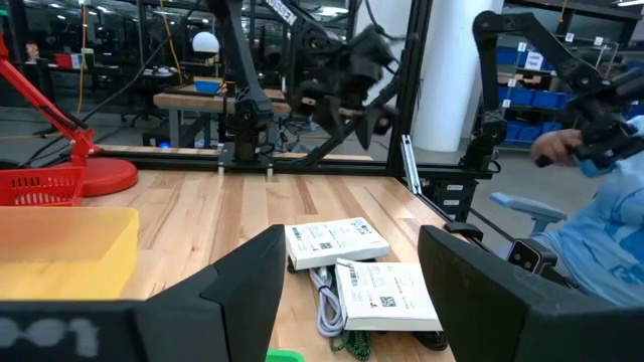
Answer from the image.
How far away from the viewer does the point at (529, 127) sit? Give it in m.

4.426 meters.

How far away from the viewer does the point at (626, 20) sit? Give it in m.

4.089 meters.

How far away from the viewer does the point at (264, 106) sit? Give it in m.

0.701 meters.

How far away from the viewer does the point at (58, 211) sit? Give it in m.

0.366 meters.

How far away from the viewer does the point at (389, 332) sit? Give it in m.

0.327 meters.

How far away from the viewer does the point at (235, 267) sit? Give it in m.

0.074 meters.

